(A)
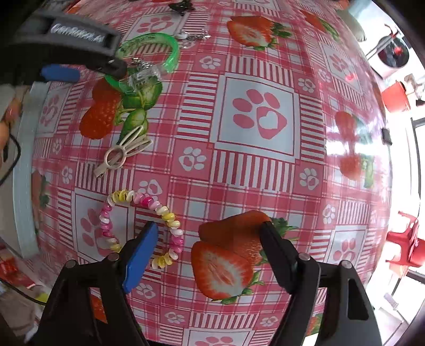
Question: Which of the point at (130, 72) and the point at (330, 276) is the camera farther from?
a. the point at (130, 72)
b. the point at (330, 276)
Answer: a.

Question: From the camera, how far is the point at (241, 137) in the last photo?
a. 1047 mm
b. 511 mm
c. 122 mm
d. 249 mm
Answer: c.

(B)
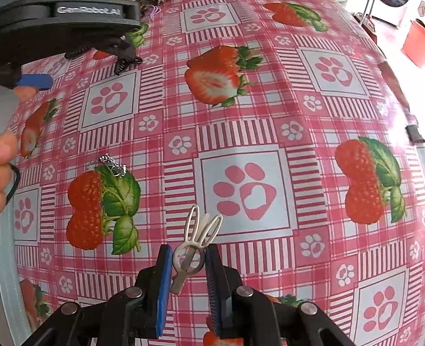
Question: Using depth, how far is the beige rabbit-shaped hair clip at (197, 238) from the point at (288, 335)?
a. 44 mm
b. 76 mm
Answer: b.

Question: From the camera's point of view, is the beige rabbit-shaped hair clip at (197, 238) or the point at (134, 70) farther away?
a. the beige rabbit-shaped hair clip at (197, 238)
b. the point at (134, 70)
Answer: b.

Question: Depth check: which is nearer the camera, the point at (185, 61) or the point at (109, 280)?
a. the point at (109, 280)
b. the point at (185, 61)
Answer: a.

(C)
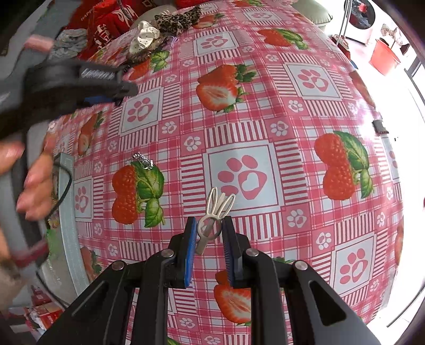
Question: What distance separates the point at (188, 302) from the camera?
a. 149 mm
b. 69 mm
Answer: a.

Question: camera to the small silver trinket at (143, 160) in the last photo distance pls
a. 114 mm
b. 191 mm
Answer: b.

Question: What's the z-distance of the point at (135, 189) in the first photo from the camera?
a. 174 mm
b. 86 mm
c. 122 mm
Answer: c.

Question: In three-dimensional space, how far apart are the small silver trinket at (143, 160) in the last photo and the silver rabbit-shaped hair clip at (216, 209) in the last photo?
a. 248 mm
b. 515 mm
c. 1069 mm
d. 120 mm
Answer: d.

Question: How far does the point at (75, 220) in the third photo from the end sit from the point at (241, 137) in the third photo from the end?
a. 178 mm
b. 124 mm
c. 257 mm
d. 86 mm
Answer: a.

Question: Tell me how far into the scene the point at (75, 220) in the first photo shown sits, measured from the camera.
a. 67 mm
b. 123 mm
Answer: b.

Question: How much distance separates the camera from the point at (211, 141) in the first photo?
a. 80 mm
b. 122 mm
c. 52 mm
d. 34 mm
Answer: b.

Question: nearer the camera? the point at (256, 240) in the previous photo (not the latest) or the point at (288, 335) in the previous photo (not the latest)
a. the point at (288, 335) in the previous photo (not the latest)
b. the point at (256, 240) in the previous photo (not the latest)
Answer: a.

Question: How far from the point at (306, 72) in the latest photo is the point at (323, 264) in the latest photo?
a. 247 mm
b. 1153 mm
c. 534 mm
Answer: a.

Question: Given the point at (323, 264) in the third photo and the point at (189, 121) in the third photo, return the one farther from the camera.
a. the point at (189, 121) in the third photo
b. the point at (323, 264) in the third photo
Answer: a.

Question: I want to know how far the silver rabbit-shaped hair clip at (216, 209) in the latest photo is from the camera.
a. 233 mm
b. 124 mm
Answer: b.

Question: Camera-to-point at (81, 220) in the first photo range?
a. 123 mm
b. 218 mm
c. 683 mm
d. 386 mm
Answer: a.

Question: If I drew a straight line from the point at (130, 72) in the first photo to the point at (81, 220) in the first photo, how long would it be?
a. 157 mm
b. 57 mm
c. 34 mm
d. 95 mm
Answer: a.

